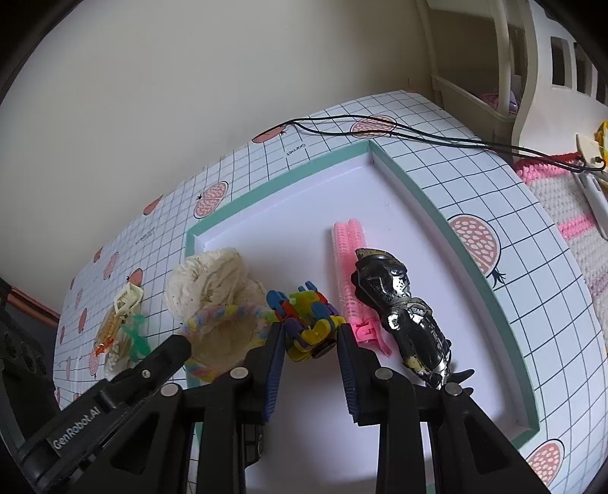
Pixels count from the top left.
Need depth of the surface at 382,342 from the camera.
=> 0.132 m
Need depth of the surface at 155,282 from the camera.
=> 0.283 m
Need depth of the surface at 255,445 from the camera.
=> 0.127 m
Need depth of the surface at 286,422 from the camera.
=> 0.148 m
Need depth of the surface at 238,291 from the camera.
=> 0.177 m
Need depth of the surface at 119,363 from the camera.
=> 0.202 m
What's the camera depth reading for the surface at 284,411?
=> 0.152 m
